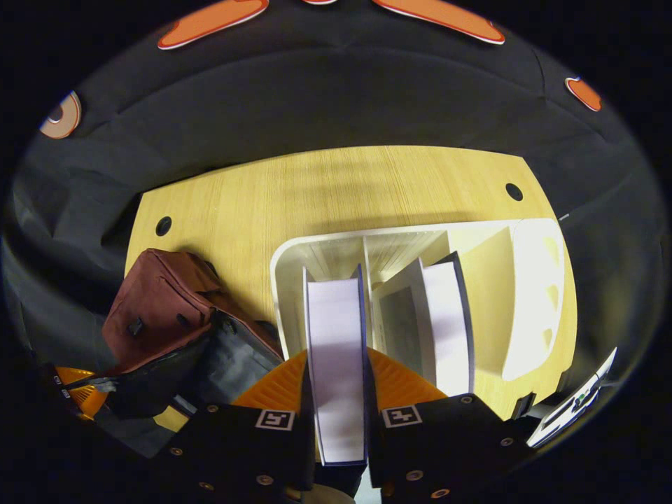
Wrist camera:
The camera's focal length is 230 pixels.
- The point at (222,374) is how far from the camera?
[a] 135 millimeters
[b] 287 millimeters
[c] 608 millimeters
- [b]
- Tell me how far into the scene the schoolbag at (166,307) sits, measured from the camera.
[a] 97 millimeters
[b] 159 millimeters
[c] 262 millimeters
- [c]
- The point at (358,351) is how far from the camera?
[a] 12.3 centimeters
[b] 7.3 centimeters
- [a]
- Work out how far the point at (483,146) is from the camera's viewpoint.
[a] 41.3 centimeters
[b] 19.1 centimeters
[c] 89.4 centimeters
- [a]
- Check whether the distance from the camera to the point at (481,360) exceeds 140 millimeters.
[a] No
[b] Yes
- [b]
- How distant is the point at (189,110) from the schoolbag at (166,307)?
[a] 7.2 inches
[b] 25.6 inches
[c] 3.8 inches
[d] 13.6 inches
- [d]
